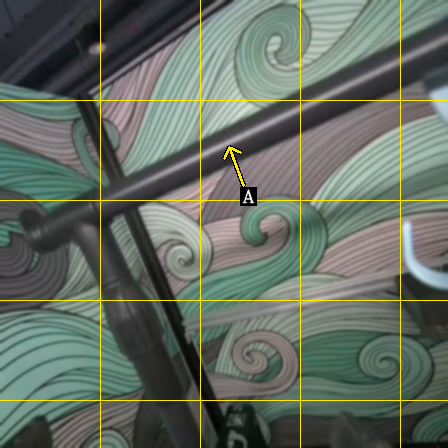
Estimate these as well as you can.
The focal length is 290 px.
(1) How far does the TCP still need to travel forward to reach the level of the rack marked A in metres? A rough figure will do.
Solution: 0.10
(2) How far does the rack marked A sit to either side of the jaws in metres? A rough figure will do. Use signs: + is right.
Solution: 0.02
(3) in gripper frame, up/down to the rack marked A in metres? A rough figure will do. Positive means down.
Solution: -0.07
